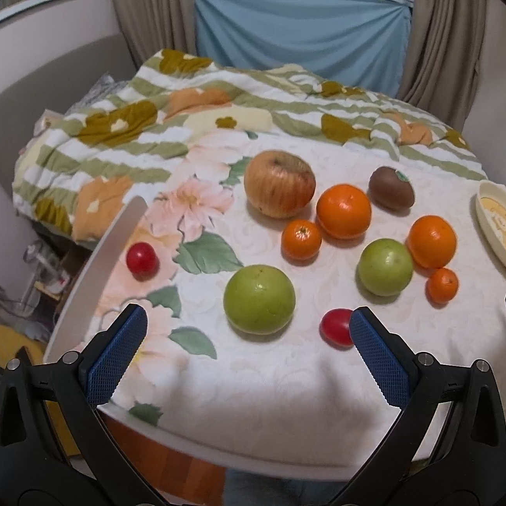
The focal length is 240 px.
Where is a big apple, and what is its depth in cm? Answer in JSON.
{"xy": [279, 183], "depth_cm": 20.5}
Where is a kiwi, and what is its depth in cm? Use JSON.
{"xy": [392, 188], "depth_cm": 23.5}
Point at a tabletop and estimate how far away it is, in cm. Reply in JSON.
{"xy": [270, 373], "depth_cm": 16.3}
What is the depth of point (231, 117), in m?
0.68
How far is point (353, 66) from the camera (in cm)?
108.1
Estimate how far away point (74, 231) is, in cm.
55.1
